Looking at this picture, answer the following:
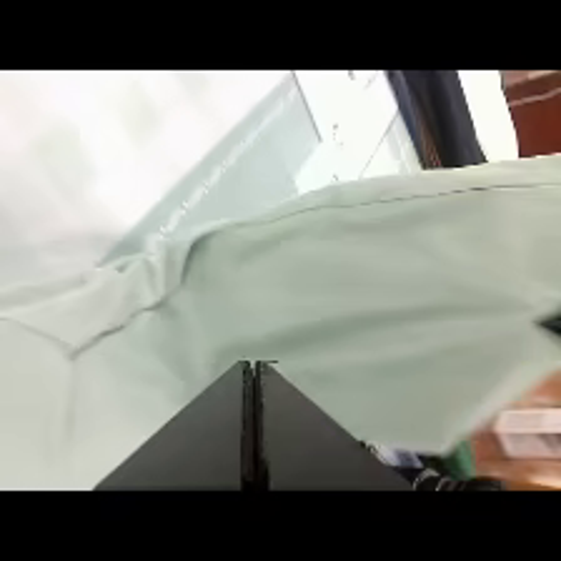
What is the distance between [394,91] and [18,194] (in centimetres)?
65.1

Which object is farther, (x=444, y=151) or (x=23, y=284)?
(x=444, y=151)

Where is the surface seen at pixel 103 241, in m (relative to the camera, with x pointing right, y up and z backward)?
(-0.103, 0.032, -0.394)

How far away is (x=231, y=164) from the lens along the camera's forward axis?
515 mm

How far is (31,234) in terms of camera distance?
350 mm

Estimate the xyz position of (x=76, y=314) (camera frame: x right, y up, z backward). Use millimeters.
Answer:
(-114, -15, -373)

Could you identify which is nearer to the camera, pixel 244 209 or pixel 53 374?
pixel 53 374

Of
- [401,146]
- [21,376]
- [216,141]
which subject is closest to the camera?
[21,376]

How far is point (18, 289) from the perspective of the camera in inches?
13.45

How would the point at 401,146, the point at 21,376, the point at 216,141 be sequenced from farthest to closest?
the point at 401,146 > the point at 216,141 > the point at 21,376

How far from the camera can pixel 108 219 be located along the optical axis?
398mm

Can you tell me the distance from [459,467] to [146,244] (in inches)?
15.99

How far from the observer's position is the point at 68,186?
373 millimetres

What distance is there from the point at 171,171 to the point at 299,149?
202mm

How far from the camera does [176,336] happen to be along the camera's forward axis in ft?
1.342

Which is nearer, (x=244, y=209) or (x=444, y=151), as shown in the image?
(x=244, y=209)

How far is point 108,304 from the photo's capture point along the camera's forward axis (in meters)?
0.394

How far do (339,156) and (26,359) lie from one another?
0.455 m

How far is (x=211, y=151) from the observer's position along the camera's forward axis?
493mm

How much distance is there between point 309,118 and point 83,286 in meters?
0.355

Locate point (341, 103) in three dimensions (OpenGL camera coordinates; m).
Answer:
(0.095, 0.219, -0.705)

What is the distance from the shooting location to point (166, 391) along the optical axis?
416 mm

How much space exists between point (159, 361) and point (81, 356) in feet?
0.187
